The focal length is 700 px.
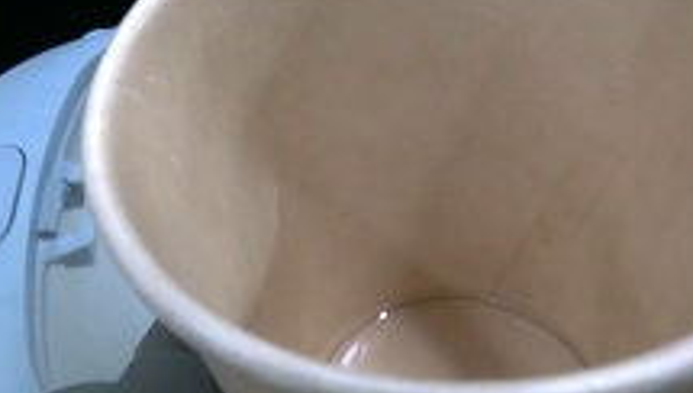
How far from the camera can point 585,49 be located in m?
0.092

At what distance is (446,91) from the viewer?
10.6 centimetres

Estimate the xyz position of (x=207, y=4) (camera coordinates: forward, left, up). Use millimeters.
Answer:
(81, 15, 21)

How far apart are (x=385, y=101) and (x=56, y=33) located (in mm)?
1346

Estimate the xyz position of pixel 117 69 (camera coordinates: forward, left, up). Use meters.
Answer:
(0.070, 0.022, 0.012)

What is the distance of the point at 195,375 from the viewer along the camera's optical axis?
80 mm

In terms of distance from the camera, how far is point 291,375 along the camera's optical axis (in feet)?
0.160

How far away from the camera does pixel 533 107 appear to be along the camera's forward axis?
0.339 ft

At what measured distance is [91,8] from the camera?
1.300 meters

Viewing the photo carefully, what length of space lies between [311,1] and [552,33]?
32 millimetres

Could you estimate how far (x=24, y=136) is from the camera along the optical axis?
0.665 feet

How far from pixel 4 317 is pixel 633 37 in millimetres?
143

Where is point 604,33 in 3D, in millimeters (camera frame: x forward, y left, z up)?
(89, -33, 21)

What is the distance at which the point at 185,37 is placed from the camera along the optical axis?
3.11 inches

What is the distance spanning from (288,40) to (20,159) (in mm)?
132

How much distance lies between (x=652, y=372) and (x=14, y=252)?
0.162m

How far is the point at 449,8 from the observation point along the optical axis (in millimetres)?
95
